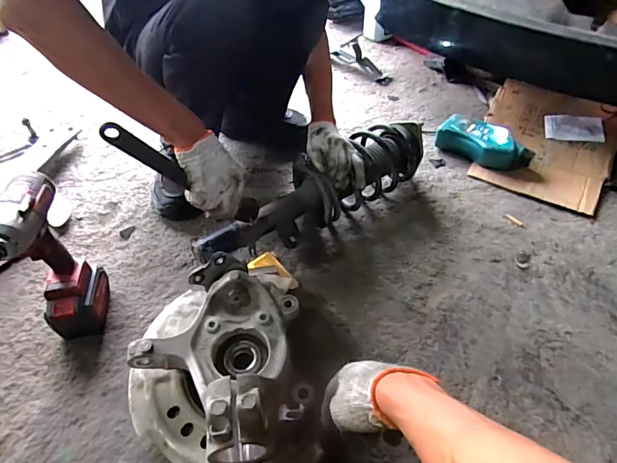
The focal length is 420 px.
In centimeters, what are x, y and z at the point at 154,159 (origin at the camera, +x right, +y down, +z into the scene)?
(-21.3, -9.9, 58.5)

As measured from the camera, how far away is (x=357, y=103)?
125.2 centimetres

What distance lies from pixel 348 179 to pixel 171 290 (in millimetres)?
403

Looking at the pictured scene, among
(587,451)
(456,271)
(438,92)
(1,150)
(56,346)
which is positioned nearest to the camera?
(587,451)

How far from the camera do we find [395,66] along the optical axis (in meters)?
1.413

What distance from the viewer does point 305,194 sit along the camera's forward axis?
84.6cm

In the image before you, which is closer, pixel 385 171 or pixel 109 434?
pixel 109 434

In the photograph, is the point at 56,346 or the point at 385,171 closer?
the point at 56,346

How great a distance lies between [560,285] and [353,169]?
0.455 meters

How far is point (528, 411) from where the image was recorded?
0.651 m

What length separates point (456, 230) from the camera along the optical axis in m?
0.917

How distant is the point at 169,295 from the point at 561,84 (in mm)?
1060

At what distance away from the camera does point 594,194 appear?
38.48 inches

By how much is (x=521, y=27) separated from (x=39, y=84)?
1.377 metres

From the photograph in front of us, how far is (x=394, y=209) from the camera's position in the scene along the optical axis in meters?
0.958

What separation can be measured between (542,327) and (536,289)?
0.086m

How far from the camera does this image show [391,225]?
0.927 meters

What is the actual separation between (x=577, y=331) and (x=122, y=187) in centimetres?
97.5

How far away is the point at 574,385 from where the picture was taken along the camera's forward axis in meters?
0.677

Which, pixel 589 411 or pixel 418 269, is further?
pixel 418 269

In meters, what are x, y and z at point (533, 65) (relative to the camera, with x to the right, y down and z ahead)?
(0.568, -0.419, 1.072)

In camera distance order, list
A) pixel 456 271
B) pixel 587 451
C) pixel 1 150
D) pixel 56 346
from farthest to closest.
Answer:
pixel 1 150 > pixel 456 271 > pixel 56 346 > pixel 587 451

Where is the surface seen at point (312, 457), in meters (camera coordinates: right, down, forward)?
(0.005, 0.299, 0.560)
